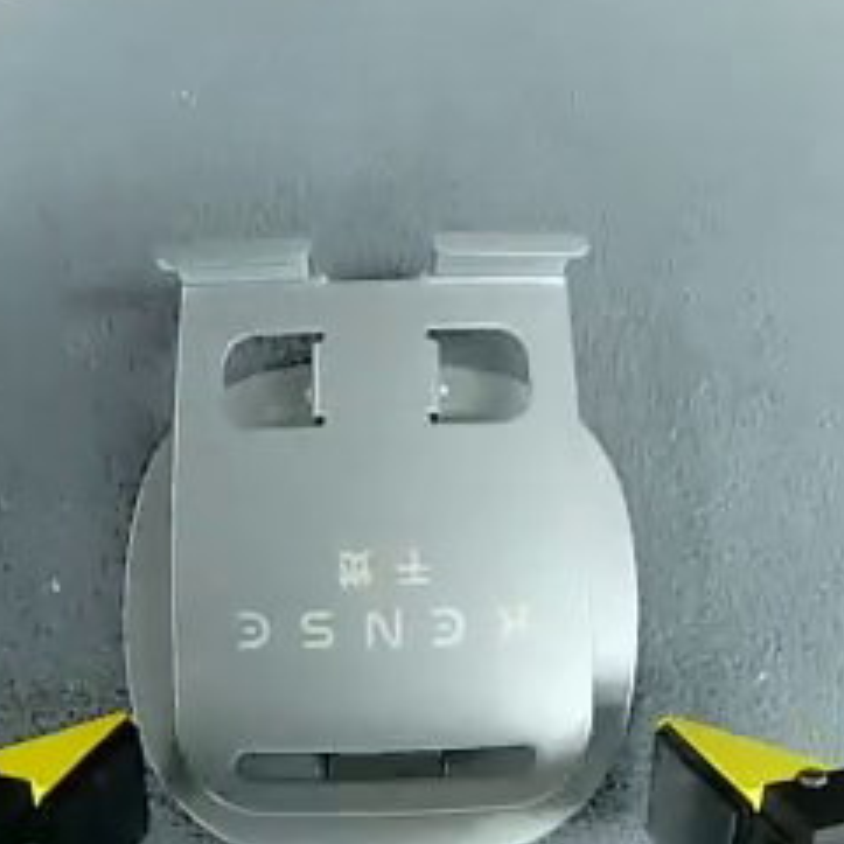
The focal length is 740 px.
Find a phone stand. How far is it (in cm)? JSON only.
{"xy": [379, 569], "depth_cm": 9.9}
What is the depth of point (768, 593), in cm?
11.7
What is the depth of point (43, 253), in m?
0.126
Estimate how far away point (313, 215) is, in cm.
12.7
